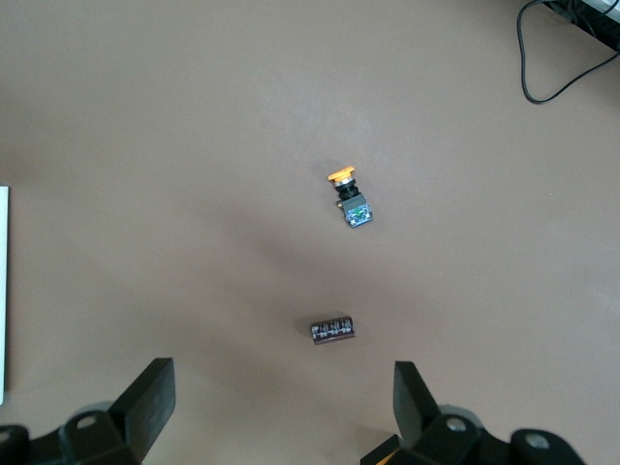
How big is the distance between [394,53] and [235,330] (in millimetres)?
461

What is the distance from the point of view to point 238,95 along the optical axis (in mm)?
526

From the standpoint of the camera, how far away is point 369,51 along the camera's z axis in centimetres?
51.1

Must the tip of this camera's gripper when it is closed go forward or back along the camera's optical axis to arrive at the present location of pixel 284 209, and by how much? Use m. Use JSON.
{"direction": "forward", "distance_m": 0.381}

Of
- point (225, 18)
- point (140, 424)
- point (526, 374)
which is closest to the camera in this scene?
point (140, 424)

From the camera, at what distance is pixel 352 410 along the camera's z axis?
0.58 metres

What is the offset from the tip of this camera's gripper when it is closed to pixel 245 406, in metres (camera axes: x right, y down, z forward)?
(-0.095, 0.213, 0.426)

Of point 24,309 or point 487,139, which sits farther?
point 24,309

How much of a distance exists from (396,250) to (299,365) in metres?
0.23

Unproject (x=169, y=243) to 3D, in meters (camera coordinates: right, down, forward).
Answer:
(-0.214, 0.014, 0.559)

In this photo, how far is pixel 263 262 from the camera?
55.7 cm

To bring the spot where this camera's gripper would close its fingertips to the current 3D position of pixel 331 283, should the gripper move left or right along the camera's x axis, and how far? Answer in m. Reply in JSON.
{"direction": "right", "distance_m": 0.040}

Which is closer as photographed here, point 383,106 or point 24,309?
point 383,106

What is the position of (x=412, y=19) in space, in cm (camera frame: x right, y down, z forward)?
(13.5, -29.0, 50.3)

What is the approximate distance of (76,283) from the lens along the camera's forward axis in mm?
574

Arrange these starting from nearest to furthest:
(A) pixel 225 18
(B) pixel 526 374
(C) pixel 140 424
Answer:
1. (C) pixel 140 424
2. (A) pixel 225 18
3. (B) pixel 526 374

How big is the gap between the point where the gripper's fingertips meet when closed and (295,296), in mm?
400

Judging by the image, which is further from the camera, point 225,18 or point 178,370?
point 178,370

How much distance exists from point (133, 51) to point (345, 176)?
34.7 cm

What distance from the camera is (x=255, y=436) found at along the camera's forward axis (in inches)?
23.45

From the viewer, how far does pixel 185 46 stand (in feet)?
1.70

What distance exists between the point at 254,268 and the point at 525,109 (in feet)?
1.45

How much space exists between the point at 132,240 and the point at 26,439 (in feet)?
1.62

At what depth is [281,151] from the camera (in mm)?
534

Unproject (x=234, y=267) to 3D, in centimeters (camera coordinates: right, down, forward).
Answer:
(-11.5, 5.1, 56.0)

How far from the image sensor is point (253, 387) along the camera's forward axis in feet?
1.92

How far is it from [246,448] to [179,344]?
201 millimetres
